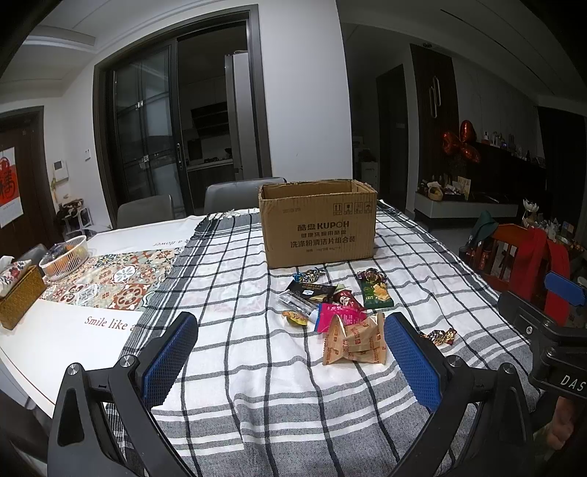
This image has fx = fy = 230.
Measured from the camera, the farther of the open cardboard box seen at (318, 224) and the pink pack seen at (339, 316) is the open cardboard box.
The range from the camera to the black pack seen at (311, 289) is 376 millimeters.
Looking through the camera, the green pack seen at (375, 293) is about 359 millimeters away.
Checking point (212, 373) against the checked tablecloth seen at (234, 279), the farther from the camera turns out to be the checked tablecloth seen at (234, 279).
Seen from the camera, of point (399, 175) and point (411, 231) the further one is point (399, 175).
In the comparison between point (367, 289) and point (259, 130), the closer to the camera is point (367, 289).
